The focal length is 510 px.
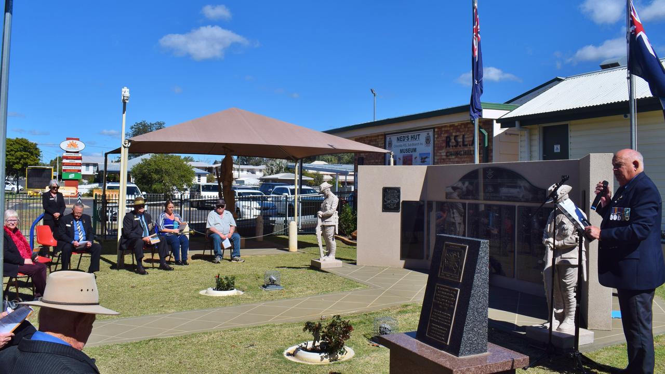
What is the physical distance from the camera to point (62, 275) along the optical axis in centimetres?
243

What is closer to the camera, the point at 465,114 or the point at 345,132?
the point at 465,114

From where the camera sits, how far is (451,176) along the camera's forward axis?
10.6 meters

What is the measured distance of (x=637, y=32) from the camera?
27.2 feet

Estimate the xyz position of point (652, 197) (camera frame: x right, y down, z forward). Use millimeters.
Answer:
(2853, 90, 4535)

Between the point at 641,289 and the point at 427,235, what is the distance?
6.75 meters

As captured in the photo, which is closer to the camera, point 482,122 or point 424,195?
point 424,195

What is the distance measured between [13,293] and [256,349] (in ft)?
17.5

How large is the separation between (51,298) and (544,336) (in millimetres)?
5337

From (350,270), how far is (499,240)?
318 centimetres

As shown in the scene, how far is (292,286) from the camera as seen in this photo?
916 centimetres

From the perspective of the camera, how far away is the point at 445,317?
13.5 ft

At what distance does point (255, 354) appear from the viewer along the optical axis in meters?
5.52

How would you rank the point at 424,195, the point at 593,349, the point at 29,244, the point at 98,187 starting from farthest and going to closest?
the point at 98,187 > the point at 424,195 > the point at 29,244 > the point at 593,349

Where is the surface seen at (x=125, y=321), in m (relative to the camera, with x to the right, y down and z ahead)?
(-2.78, 1.81, 6.85)

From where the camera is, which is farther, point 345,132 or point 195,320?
point 345,132

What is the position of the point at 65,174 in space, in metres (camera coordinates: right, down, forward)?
(-9.46, -0.45, 18.02)

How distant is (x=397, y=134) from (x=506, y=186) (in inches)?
349

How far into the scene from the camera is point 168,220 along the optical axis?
11586mm

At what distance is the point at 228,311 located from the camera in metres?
7.38

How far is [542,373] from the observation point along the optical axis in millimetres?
5098

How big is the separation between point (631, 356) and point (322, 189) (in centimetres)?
732

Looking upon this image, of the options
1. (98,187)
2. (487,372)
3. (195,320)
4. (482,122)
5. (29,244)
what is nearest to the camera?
(487,372)
